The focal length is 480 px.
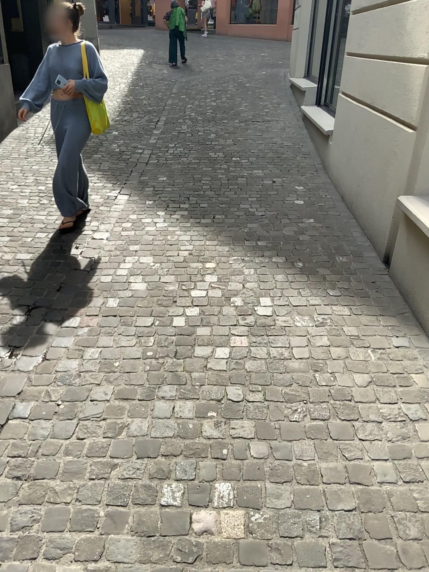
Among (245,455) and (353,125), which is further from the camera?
(353,125)

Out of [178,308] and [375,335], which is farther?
[178,308]

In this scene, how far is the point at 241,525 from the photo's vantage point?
5.25ft

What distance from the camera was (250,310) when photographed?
2.84m

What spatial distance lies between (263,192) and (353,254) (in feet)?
5.22

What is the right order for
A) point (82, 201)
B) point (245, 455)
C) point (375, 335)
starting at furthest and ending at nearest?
point (82, 201) > point (375, 335) > point (245, 455)

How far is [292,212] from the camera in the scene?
4348mm

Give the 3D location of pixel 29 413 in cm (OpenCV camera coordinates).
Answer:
(-80, 58, 207)

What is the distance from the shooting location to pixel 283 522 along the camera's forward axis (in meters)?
1.61

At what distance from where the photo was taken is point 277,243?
3.71 meters

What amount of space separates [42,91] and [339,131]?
2888 millimetres

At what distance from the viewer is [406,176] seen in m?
3.03

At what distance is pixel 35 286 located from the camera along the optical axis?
10.3ft

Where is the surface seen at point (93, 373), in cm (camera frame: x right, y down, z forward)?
(-58, 45, 231)

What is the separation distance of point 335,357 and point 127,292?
4.46ft

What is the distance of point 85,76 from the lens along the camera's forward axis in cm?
369

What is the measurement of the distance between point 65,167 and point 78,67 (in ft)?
2.51

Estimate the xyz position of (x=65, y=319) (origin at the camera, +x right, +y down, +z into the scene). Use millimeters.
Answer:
(-860, 230, 2756)

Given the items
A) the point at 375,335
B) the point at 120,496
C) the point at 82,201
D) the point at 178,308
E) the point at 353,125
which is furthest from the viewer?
the point at 353,125

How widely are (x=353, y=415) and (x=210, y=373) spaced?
685mm

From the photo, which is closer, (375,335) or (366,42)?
(375,335)

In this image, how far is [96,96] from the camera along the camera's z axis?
3754 mm

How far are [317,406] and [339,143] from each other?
3.51 meters
